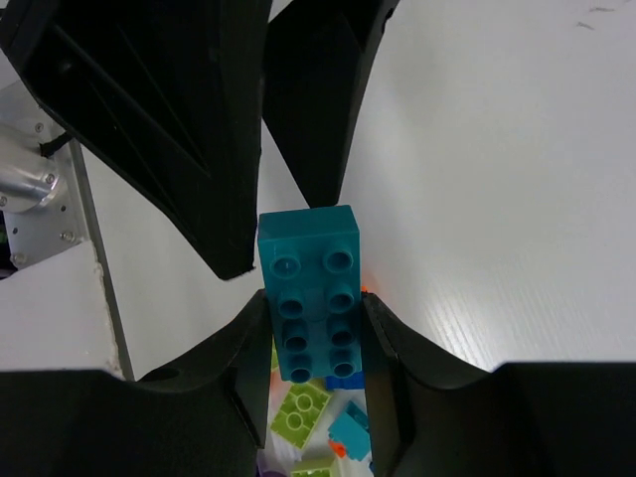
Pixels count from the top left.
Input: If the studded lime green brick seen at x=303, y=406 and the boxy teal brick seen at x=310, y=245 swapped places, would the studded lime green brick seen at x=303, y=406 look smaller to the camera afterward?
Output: no
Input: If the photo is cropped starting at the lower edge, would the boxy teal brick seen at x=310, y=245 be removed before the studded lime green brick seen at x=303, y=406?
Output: no
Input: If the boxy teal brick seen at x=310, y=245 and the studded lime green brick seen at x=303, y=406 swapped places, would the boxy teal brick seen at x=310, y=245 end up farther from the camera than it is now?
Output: yes
